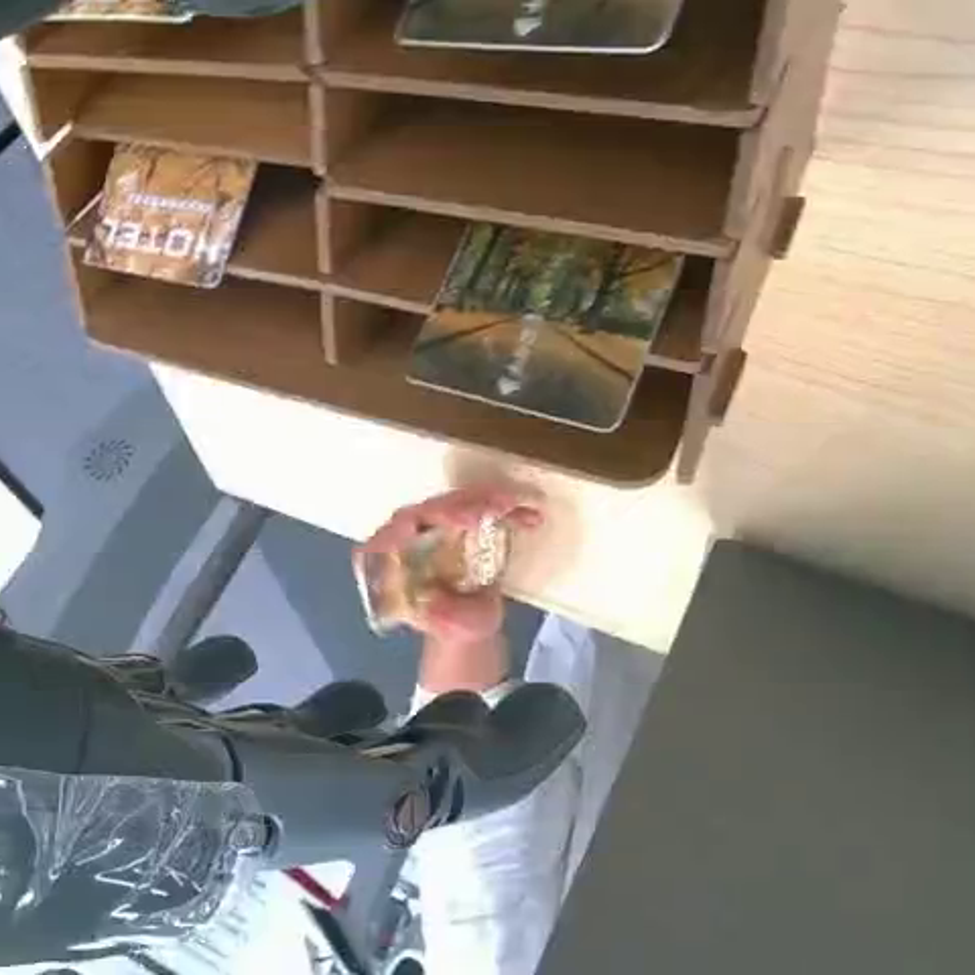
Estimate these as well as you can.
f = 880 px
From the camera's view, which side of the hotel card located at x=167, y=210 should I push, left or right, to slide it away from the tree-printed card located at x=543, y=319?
right
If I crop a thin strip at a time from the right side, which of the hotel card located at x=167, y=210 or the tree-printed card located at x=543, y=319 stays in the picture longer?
the hotel card
